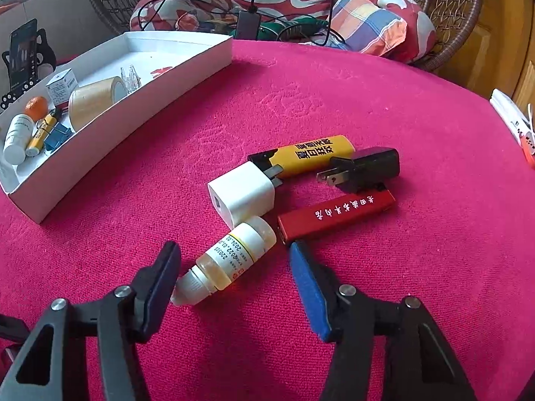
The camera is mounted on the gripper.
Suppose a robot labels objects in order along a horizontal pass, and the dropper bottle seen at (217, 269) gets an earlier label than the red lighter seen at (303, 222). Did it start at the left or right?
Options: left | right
left
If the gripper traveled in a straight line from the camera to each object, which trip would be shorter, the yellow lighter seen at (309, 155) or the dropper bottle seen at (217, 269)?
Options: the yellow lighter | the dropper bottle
the dropper bottle
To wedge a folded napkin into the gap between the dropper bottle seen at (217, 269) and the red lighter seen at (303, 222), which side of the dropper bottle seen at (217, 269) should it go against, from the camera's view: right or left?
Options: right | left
right
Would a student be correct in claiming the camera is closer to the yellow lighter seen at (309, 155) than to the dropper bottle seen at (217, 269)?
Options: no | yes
no
